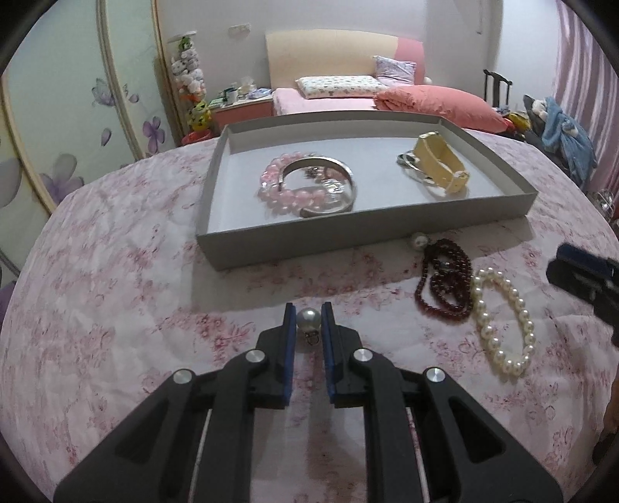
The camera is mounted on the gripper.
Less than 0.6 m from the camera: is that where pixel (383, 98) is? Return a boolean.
false
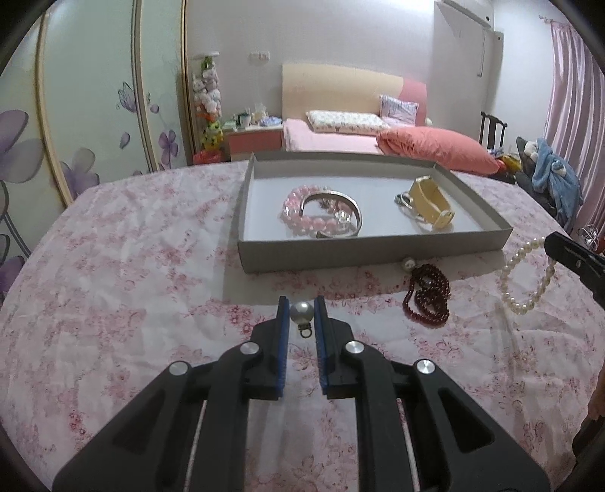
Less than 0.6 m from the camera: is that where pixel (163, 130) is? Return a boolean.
false
